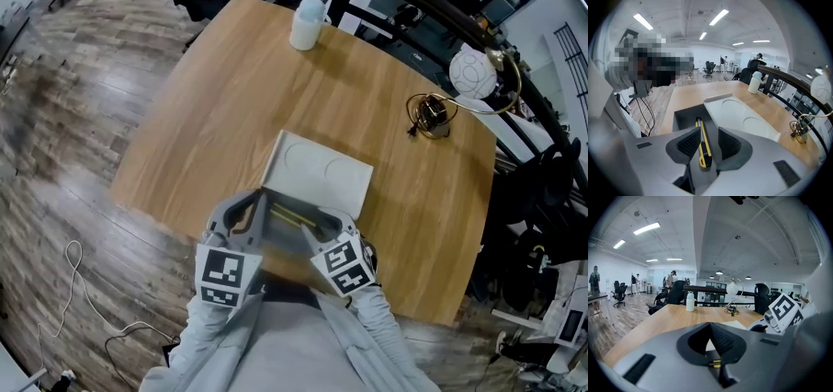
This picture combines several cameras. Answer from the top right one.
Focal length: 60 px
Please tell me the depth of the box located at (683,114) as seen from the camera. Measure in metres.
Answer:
Its depth is about 0.207 metres.
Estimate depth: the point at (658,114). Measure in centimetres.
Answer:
Roughly 110.4 centimetres.
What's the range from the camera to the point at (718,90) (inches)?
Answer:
18.5 inches or so.
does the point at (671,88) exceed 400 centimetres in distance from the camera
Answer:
no
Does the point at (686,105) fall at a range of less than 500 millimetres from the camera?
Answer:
yes
